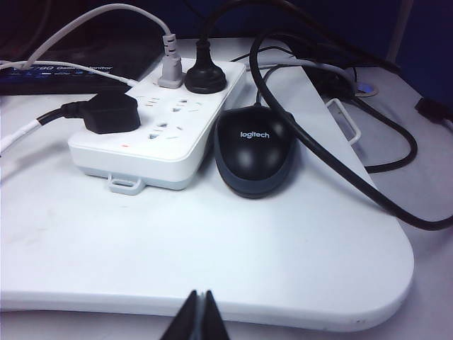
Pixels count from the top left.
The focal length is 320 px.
1. If objects are stored in an array ordered by image column, with index 0 at the left, which gets index 0: the black Logitech mouse or the white power strip?
The white power strip
2. A hand sweeping in sideways from the right side of the frame would come level with which one first, the black Logitech mouse or the white power strip?
The black Logitech mouse
